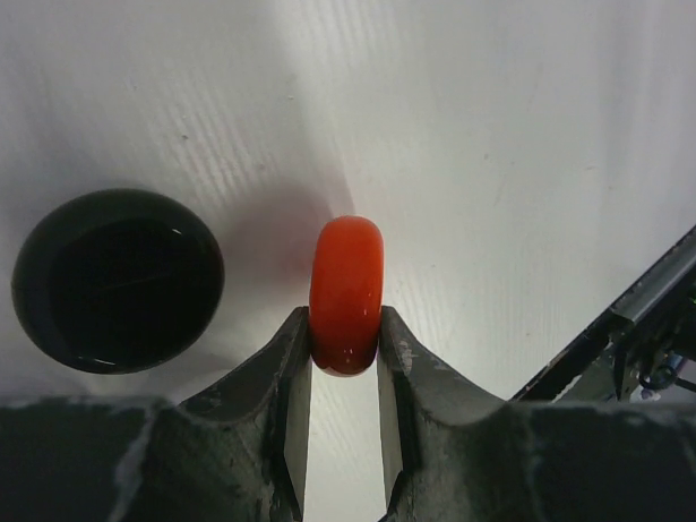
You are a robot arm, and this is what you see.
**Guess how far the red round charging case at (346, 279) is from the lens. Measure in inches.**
About 4.6 in

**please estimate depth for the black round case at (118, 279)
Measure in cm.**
About 10.3 cm

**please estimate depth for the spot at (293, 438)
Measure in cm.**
About 8.8 cm

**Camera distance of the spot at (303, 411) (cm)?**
About 11.0 cm

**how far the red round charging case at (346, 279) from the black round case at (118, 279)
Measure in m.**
About 0.055 m

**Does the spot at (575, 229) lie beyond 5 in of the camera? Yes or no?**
Yes

